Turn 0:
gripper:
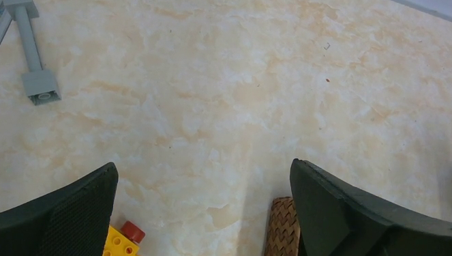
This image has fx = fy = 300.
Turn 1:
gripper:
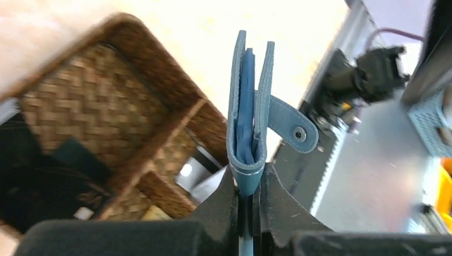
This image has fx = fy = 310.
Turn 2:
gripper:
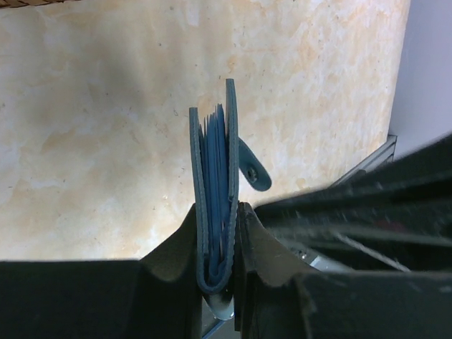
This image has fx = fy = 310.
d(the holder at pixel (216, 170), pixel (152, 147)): 132 mm
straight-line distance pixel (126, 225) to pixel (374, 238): 165 mm
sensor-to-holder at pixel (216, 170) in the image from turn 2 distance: 107 mm
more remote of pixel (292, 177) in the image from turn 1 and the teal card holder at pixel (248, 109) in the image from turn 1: pixel (292, 177) in the image from turn 1
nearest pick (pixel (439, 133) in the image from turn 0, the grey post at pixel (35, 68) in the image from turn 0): the grey post at pixel (35, 68) in the image from turn 0
